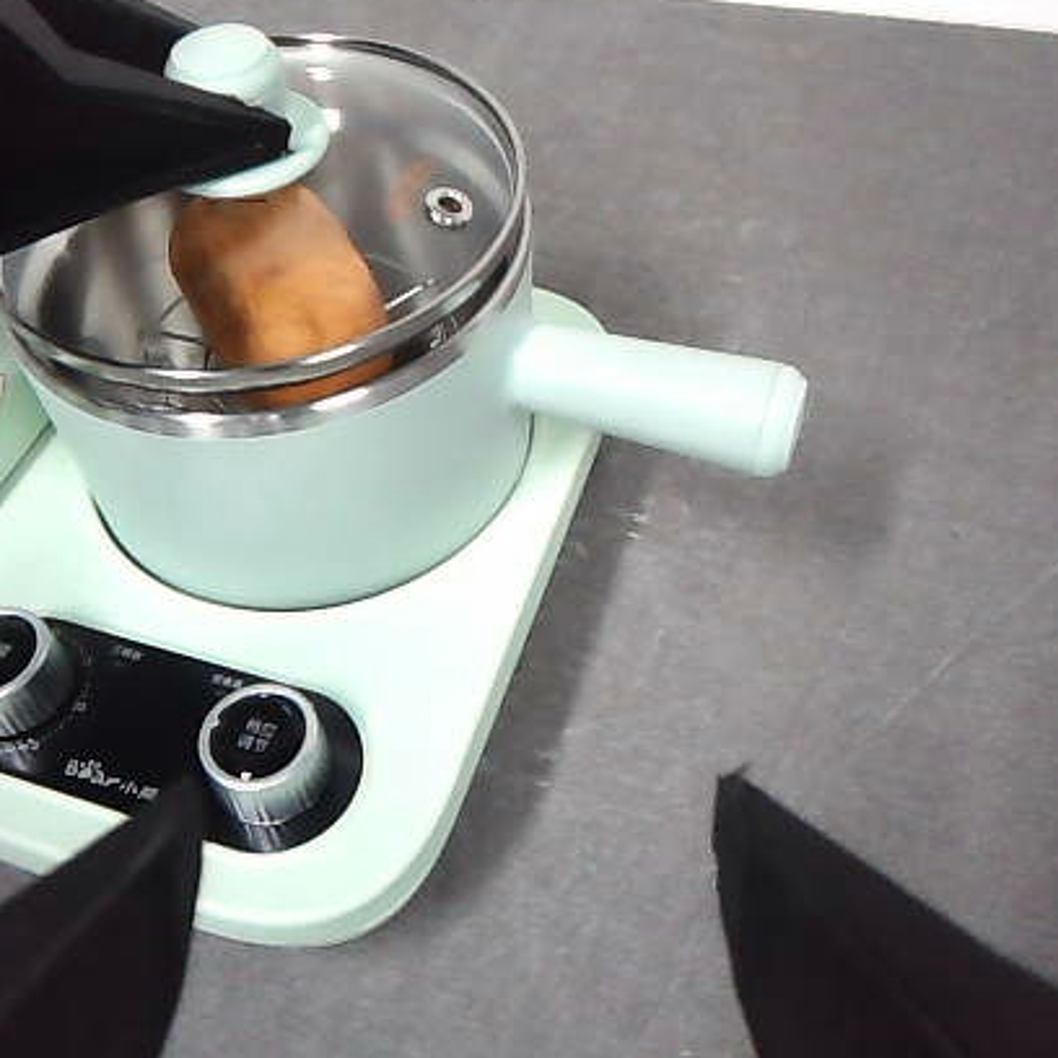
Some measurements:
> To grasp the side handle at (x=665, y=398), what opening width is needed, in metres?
Best guess: 0.029 m.
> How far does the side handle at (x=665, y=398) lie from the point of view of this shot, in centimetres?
32.5 cm, roughly.
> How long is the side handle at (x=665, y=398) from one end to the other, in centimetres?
Looks like 8.3 cm.
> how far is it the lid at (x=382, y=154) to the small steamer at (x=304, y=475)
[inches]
I get 4.6 in.
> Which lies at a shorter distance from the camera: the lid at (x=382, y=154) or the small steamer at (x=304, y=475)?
The closer one is the small steamer.
